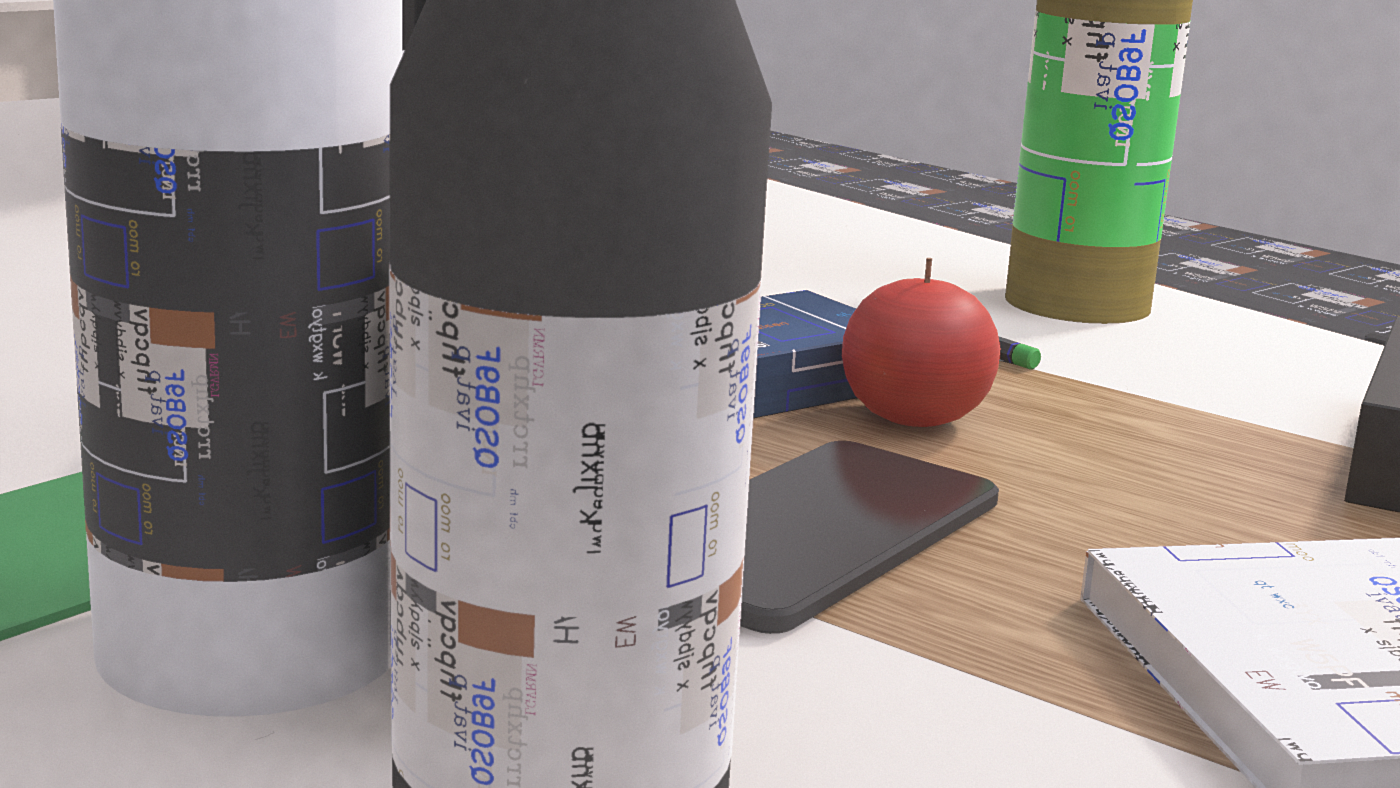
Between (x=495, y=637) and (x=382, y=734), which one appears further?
(x=382, y=734)

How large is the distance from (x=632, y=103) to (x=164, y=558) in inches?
8.65

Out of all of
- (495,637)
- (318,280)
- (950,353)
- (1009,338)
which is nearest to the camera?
(495,637)

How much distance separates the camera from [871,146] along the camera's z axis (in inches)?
200.01

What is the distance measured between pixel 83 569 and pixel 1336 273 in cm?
377.9

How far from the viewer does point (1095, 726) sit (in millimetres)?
507

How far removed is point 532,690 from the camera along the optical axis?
0.358m

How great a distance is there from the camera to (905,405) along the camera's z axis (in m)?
0.720

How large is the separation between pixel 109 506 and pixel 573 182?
0.215 metres

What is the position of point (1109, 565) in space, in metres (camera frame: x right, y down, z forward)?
(0.130, 0.054, 0.569)

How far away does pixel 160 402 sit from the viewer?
460 mm

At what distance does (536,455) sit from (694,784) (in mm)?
86

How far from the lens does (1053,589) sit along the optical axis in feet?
1.949

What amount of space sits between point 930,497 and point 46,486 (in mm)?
312

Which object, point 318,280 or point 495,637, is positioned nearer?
point 495,637

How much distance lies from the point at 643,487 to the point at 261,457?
0.156 metres

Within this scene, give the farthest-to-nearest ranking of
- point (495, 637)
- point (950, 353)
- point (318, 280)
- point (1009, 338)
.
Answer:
point (1009, 338), point (950, 353), point (318, 280), point (495, 637)

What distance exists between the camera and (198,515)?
46.8 cm

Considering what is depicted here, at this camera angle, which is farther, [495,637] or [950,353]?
[950,353]

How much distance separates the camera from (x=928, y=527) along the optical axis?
61.9cm

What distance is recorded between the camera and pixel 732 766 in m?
0.476

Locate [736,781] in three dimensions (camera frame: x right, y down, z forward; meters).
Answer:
(0.010, 0.101, 0.468)

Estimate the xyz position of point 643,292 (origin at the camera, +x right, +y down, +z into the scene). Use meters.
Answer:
(-0.011, -0.019, 0.335)
